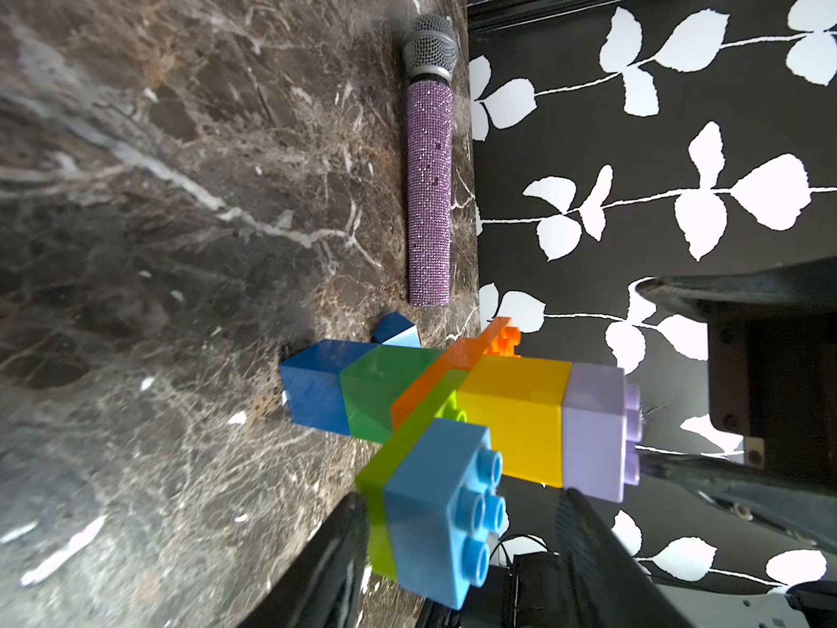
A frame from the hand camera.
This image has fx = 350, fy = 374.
Input: Give me the side offset to the light blue prong at (472,513), measured from the fingertips.
Output: right by 0.4 centimetres
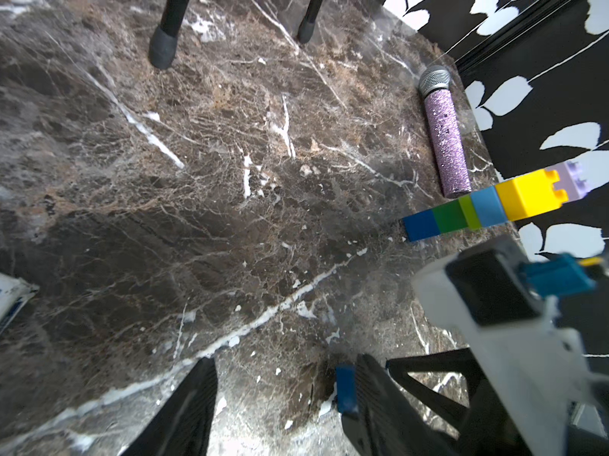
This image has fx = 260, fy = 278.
Input: Give me the side offset to the toy blocks at (476,205), measured from the fingertips.
Output: right by 17.7 centimetres
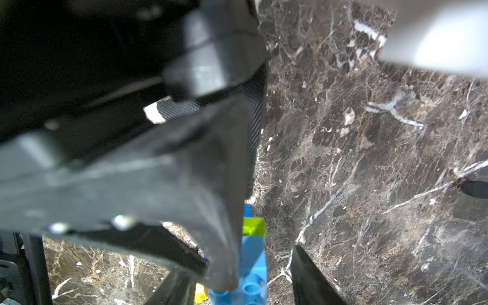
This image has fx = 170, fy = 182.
Input: Give me the side offset to the light blue brick at (253,258), measured from the fingertips.
Output: right by 0.6 centimetres
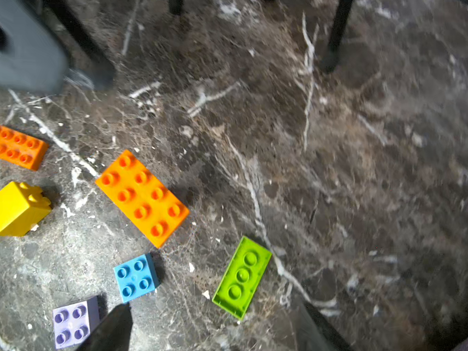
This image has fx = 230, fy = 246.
Input: Give me the side offset to the lime brick at (241,277), measured from the fingertips.
Output: right by 3.0 centimetres
